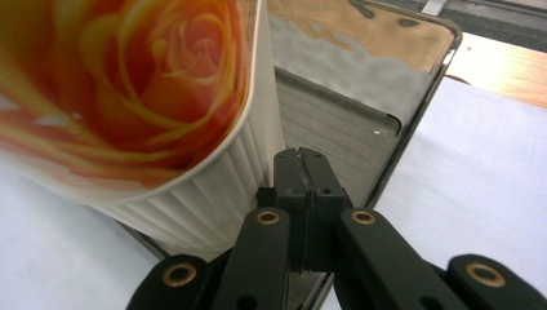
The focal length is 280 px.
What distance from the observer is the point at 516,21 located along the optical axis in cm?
112.1

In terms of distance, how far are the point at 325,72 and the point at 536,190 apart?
147 millimetres

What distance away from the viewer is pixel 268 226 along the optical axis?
0.068m

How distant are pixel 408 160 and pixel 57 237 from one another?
22.8 cm

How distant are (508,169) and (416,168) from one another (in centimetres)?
5.5

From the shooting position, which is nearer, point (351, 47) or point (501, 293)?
point (501, 293)

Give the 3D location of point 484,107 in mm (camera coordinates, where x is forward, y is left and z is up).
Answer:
(194, -148, 33)

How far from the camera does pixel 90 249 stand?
16.9 centimetres

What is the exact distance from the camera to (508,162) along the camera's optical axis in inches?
6.83

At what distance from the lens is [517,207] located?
0.526 feet

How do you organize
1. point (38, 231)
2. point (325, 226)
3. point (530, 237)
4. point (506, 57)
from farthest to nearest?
1. point (506, 57)
2. point (38, 231)
3. point (530, 237)
4. point (325, 226)

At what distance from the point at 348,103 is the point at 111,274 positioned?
18.9 centimetres

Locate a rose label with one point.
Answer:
[136,97]

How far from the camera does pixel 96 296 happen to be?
0.156 m

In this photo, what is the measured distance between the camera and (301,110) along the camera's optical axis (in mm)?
207

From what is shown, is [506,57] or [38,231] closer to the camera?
[38,231]

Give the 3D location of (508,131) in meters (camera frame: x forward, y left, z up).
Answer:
(0.184, -0.157, 0.016)

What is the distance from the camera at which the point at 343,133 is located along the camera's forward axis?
194mm
